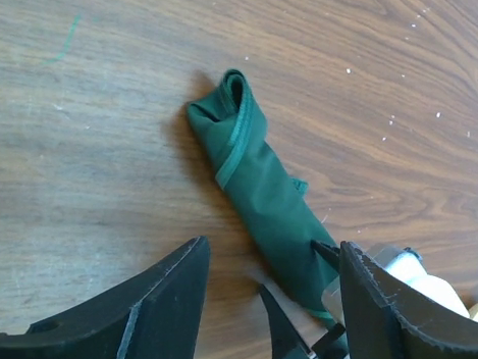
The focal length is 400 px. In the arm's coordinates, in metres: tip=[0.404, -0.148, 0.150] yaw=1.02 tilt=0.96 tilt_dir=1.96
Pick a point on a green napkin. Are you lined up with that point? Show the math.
Green napkin: at (228, 122)
Going straight down, the gripper lands at: (140, 201)
Gap right in the picture ≈ 0.048 m
Gap up in the picture ≈ 0.050 m
Picture right, in the arm's axes = (cos(yaw), sin(yaw)) = (cos(1.02), sin(1.02)) = (0.523, 0.852)
Picture up, in the arm's axes = (-sin(yaw), cos(yaw)) = (-0.852, 0.523)
Move = gap right × picture right + gap up × picture up = 0.048 × (0.523, 0.852) + 0.050 × (-0.852, 0.523) = (-0.017, 0.067) m
New position = tip + move = (0.404, -0.148) + (-0.017, 0.067) = (0.387, -0.081) m
Length of the move = √((-0.017)² + 0.067²) = 0.069 m
Lined up (within 0.02 m)? 0.069 ≥ 0.02, so no
